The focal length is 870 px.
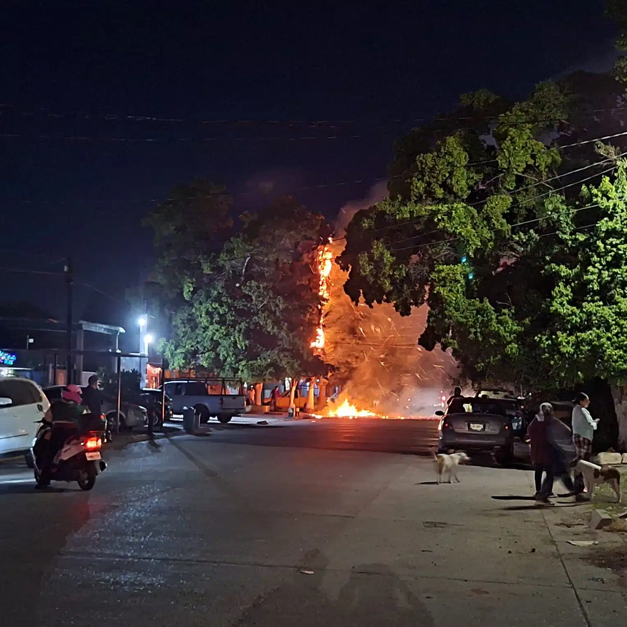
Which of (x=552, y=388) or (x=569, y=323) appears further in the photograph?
(x=552, y=388)

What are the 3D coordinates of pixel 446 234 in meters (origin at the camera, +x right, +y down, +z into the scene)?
(3.71, -2.22, 24.25)

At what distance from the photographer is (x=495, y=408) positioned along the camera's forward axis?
23.2 meters

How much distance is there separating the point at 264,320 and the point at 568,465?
33.7 metres

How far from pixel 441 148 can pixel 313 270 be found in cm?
2661

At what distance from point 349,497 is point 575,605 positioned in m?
7.00

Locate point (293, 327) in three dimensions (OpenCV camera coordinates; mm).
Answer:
(-1139, 794, 48656)

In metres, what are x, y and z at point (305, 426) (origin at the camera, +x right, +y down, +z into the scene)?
(-0.36, 5.07, 39.09)

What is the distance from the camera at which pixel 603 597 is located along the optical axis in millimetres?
7762

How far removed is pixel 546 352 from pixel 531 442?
23.3ft

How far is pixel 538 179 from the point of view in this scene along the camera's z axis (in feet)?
78.5

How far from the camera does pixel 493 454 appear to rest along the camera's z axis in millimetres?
23531

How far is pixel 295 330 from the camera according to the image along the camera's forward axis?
160 ft

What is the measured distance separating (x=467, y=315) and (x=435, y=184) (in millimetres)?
4137

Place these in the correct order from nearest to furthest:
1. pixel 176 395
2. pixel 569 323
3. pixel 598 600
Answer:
pixel 598 600
pixel 569 323
pixel 176 395

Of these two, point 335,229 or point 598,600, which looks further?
point 335,229

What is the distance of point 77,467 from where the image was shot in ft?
46.2

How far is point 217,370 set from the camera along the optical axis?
48.6 meters

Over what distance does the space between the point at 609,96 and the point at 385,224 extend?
285 inches

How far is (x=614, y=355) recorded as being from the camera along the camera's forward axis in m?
19.8

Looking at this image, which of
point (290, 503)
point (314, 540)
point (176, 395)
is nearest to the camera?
point (314, 540)

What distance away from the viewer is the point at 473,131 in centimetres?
2527

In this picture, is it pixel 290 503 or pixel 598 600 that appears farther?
pixel 290 503
